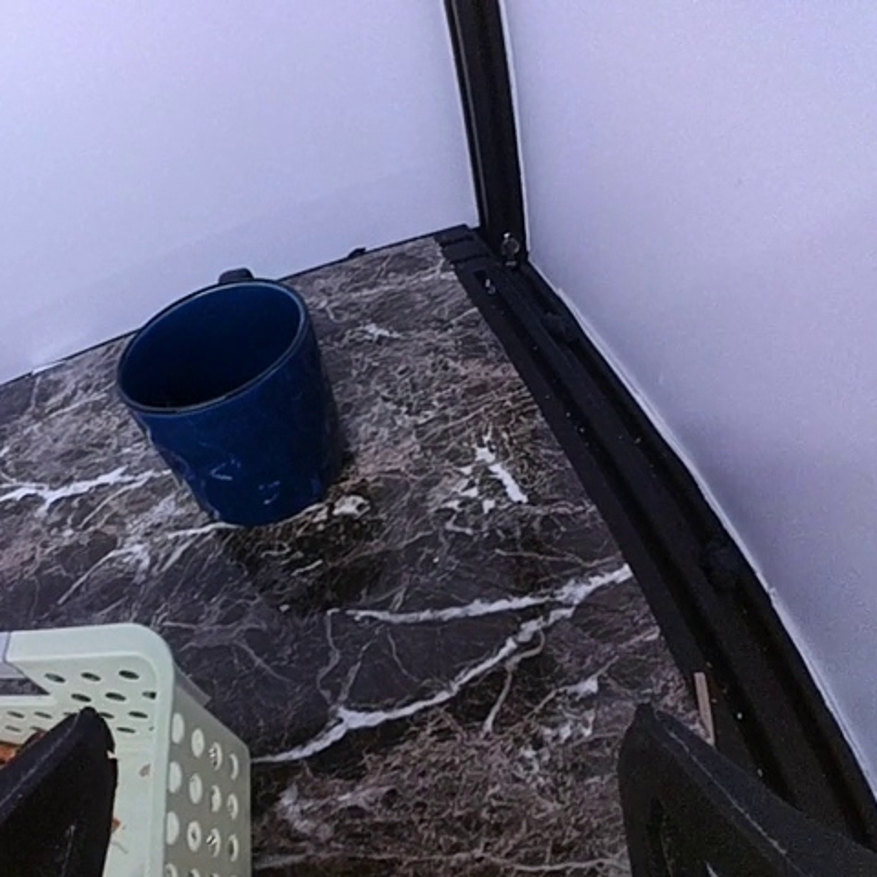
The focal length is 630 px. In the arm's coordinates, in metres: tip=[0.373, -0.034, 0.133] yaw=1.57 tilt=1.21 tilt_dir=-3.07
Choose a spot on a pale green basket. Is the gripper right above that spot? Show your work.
Pale green basket: at (185, 793)
Spot straight below the gripper: (442, 841)
Gap right in the image ≈ -0.062 m
Gap up in the image ≈ 0.006 m
Image right, in the arm's axes = (cos(yaw), sin(yaw)) = (cos(1.57), sin(1.57)) = (0.001, 1.000)
Image up, in the arm's axes = (-sin(yaw), cos(yaw)) = (-1.000, 0.001)
Move = gap right × image right + gap up × image up = -0.062 × (0.001, 1.000) + 0.006 × (-1.000, 0.001) = (-0.006, -0.062) m
New position = tip + move = (0.373, -0.034) + (-0.006, -0.062) = (0.367, -0.096) m
Length of the move = √((-0.006)² + (-0.062)²) = 0.062 m
Lined up (within 0.02 m)? 0.062 ≥ 0.02, so no
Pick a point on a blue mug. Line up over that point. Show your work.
Blue mug: at (225, 364)
Spot straight below the gripper: (442, 841)
Gap right in the image ≈ -0.088 m
Gap up in the image ≈ 0.215 m
Image right, in the arm's axes = (cos(yaw), sin(yaw)) = (cos(1.57), sin(1.57)) = (0.001, 1.000)
Image up, in the arm's axes = (-sin(yaw), cos(yaw)) = (-1.000, 0.001)
Move = gap right × image right + gap up × image up = -0.088 × (0.001, 1.000) + 0.215 × (-1.000, 0.001) = (-0.215, -0.088) m
New position = tip + move = (0.373, -0.034) + (-0.215, -0.088) = (0.158, -0.122) m
Length of the move = √((-0.215)² + (-0.088)²) = 0.232 m
Already lined up (within 0.02 m)? 0.232 ≥ 0.02, so no
